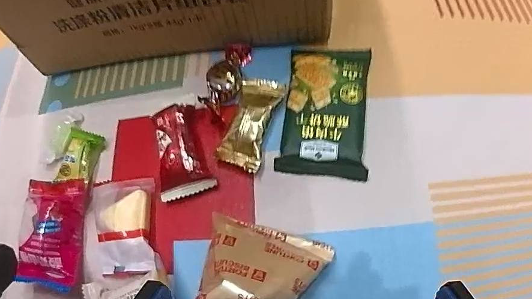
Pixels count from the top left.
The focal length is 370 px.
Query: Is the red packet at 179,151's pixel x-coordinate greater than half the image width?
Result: no
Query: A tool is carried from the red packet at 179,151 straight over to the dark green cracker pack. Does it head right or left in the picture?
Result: right
